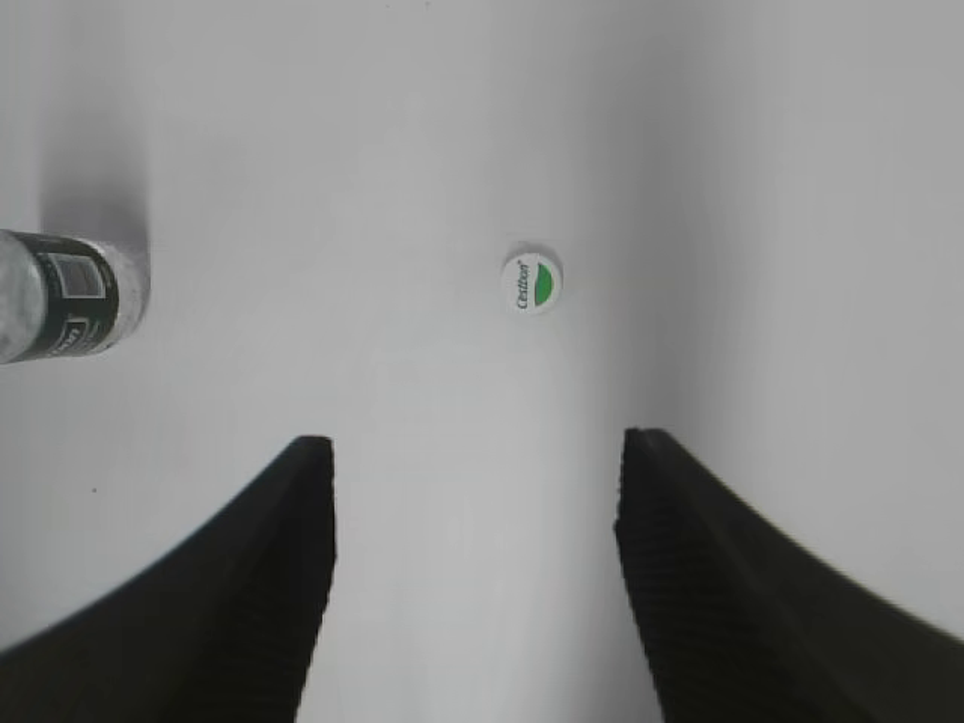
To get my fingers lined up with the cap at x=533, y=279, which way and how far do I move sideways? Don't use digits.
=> Right three centimetres
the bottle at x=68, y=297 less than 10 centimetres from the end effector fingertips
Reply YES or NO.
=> NO
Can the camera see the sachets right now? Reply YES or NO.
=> NO
